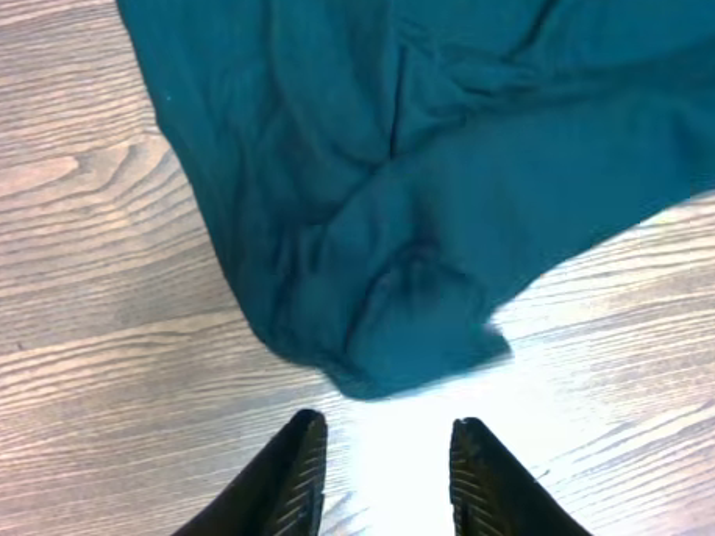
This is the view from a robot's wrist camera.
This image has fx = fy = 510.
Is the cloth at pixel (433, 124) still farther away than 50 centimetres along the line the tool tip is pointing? no
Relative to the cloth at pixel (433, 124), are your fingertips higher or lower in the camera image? lower
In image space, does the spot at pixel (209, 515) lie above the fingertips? no
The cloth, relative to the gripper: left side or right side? right
